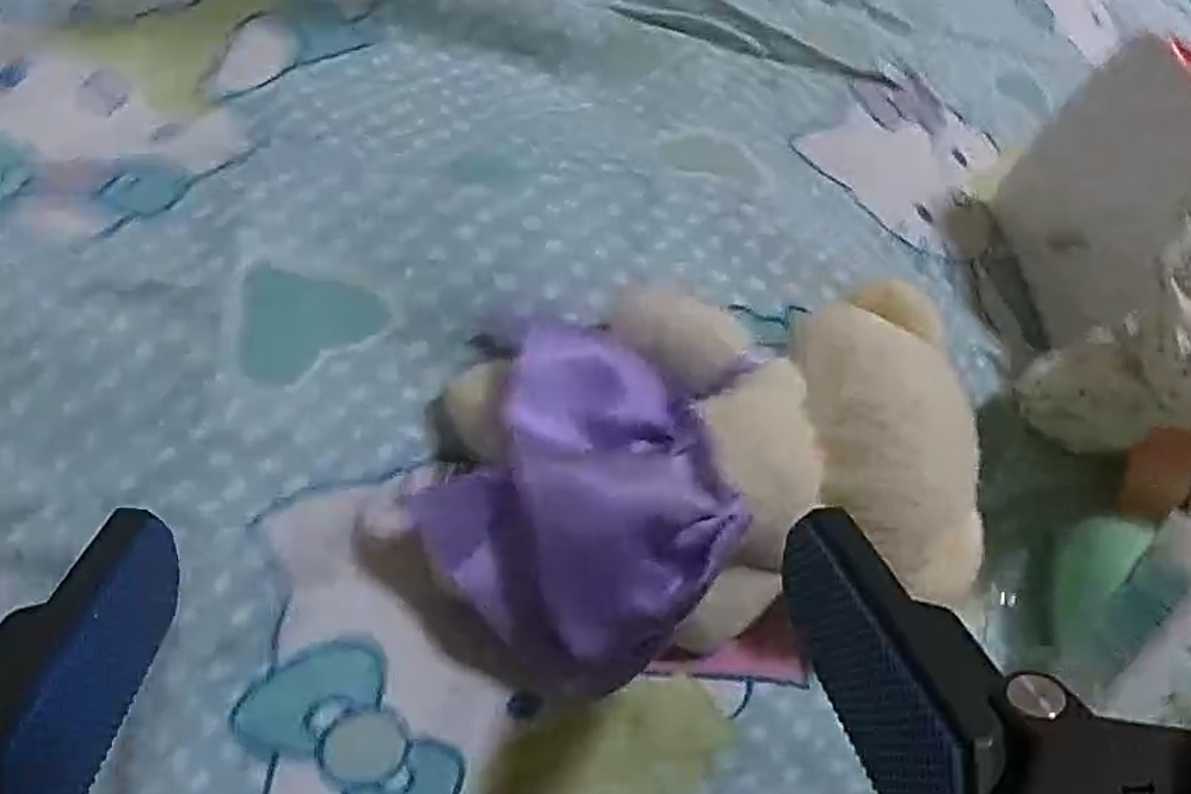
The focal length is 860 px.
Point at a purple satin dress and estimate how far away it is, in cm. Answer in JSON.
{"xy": [623, 497], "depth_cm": 12.9}
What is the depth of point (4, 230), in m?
0.142
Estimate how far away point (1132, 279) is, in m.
0.181
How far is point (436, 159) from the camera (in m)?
0.188
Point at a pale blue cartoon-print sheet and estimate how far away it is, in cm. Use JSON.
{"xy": [76, 146], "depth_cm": 16.7}
